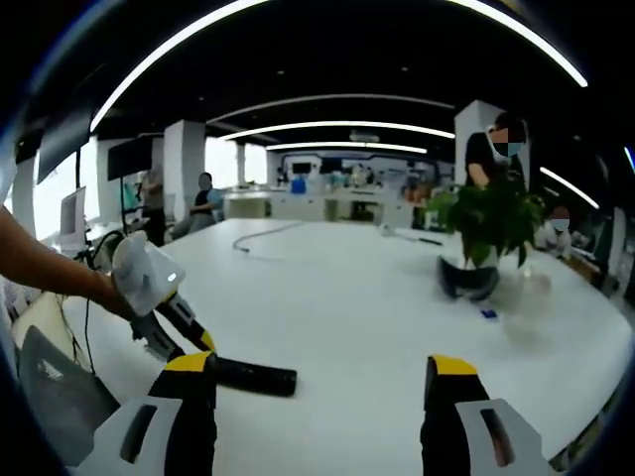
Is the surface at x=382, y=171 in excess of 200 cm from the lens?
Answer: Yes.
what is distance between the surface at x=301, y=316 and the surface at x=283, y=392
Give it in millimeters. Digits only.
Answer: 173
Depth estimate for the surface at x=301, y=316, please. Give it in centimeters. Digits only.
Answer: 38.6
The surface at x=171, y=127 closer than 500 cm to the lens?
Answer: Yes.
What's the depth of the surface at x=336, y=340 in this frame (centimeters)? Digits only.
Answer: 32.6
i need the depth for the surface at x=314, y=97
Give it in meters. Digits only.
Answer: 2.806
